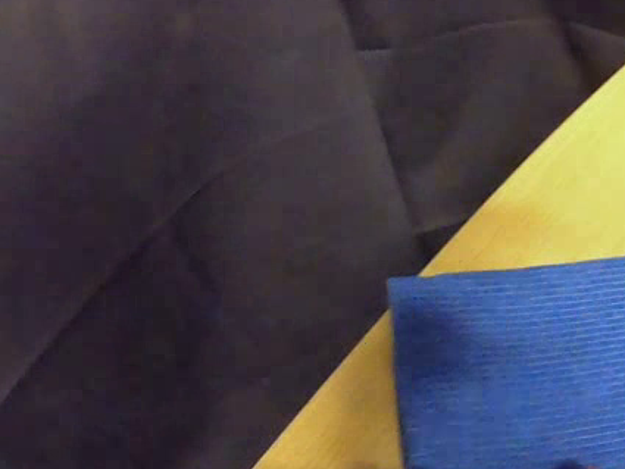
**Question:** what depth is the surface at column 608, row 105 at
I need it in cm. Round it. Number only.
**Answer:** 25

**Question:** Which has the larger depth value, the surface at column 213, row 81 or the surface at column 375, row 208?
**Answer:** surface at column 375, row 208

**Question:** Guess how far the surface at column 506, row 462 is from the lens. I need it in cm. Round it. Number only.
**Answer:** 12

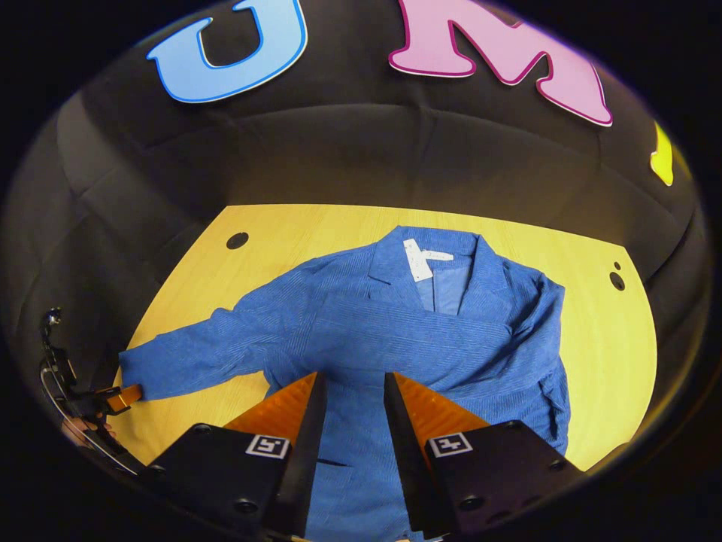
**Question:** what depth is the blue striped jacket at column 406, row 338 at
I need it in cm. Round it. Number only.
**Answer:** 31

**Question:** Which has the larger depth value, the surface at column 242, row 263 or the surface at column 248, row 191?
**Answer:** surface at column 248, row 191

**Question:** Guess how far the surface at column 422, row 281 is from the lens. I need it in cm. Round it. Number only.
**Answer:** 38

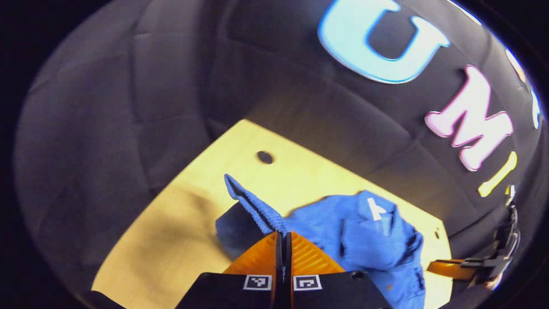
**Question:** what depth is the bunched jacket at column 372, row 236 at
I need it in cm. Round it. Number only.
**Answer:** 33

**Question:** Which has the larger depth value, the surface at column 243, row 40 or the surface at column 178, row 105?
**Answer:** surface at column 178, row 105

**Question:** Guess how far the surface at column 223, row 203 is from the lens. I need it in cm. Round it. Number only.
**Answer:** 32

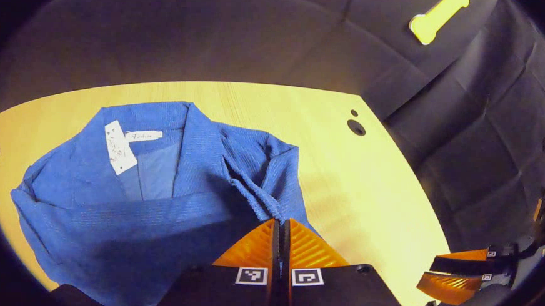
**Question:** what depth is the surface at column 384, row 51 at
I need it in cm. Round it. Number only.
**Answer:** 34

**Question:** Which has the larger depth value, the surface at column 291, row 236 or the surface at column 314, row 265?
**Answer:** surface at column 291, row 236

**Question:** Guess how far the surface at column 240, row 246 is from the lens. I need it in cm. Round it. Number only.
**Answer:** 10

